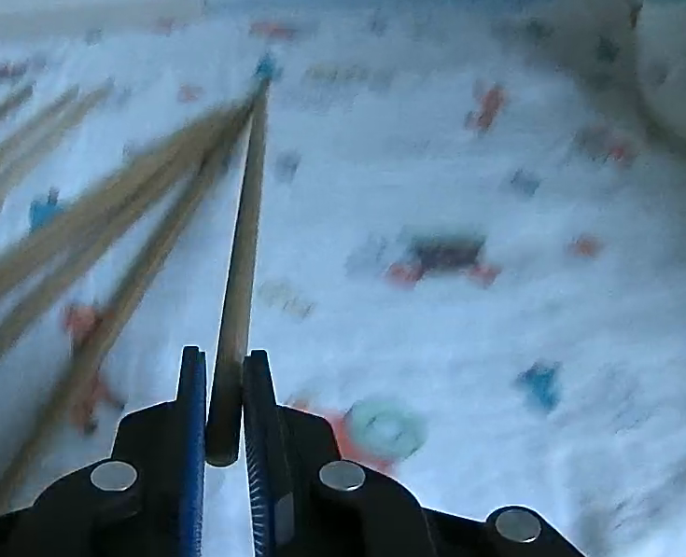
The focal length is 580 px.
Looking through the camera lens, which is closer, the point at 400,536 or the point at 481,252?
the point at 400,536

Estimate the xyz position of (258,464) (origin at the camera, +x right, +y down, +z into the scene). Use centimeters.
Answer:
(-1.3, 3.0, 9.0)

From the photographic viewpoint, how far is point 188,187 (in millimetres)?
238

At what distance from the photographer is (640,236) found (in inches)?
9.64

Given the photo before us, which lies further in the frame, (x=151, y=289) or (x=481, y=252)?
(x=481, y=252)

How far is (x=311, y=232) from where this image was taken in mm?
227

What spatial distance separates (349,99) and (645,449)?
22.2 cm

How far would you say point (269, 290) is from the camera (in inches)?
8.07

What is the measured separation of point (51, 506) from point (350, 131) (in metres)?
0.238

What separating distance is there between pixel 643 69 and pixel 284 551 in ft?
1.103

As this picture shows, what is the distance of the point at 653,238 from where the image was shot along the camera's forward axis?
24.5 centimetres

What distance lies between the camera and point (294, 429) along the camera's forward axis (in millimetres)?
99

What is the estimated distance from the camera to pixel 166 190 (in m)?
0.233

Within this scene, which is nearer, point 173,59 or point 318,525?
point 318,525

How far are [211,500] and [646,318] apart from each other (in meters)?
0.177

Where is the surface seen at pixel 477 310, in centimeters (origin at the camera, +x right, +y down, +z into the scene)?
(5.0, 1.2, 20.8)

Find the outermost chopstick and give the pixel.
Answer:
[243, 232]

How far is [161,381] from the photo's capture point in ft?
0.575
